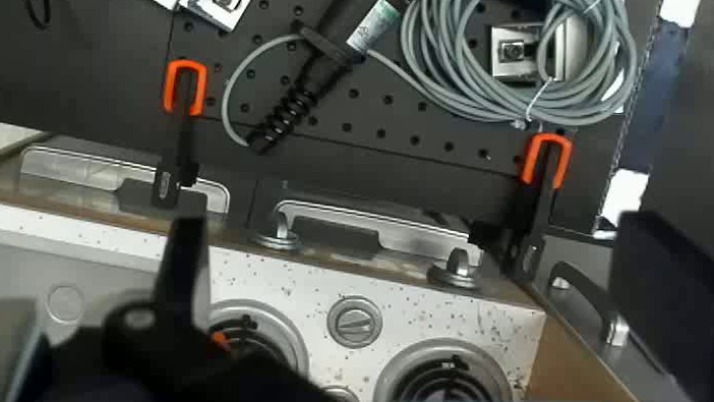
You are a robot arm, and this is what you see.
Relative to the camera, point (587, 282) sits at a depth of 29.8 inches.
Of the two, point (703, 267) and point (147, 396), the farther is point (703, 267).
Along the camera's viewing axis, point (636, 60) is 20.4 inches out.
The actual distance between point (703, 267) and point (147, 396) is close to 3.9 inches.
